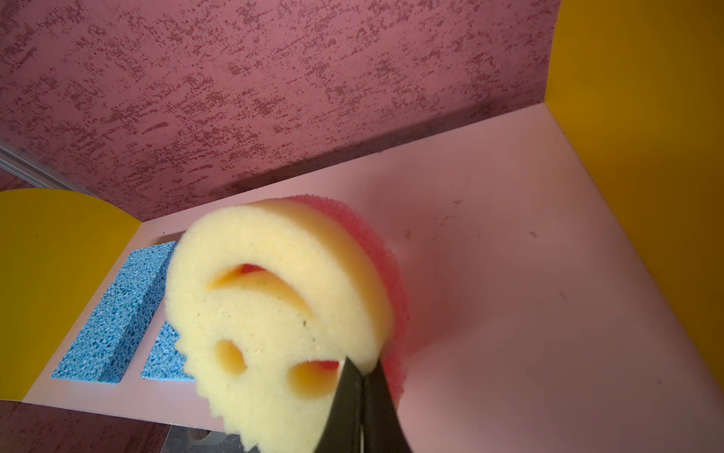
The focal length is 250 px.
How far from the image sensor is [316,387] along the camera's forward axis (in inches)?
3.76

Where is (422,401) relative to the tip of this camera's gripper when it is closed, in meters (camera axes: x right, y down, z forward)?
(0.032, 0.029, 0.025)

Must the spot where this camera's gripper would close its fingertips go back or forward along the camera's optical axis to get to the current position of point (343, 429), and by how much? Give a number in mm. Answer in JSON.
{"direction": "back", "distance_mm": 33}

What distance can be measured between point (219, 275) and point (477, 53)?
0.325m

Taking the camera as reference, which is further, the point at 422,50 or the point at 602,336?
the point at 422,50

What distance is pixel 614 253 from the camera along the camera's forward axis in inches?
4.79

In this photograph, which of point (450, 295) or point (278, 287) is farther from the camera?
point (450, 295)

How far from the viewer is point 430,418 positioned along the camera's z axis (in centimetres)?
11.5

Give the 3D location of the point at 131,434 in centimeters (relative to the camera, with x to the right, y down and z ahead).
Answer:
(-55.2, 49.0, 62.0)

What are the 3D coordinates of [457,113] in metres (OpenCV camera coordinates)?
(0.132, -0.132, 0.337)

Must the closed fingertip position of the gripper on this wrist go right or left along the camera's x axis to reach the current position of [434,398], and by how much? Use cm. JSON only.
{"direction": "right", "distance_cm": 3.7}

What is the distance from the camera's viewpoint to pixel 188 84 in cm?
34.4

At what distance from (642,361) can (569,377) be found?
0.026 meters

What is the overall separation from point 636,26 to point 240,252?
0.556ft

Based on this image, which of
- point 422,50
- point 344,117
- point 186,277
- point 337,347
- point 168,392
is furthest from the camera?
point 344,117

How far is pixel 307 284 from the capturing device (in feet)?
0.263

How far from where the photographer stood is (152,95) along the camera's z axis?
1.193ft

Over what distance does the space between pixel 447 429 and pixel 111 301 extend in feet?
1.031

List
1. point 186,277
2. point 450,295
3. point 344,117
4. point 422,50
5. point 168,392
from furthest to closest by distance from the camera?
point 344,117, point 422,50, point 168,392, point 450,295, point 186,277

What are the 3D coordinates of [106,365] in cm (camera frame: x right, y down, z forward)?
(-19.9, 10.9, 20.2)

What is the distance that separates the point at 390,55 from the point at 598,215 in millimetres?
250

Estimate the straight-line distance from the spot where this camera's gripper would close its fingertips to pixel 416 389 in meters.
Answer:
0.049

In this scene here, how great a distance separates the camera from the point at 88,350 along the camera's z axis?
222mm

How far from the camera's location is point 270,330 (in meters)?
0.092

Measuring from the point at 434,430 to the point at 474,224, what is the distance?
105 millimetres

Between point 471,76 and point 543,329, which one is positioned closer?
point 543,329

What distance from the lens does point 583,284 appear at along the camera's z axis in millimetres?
120
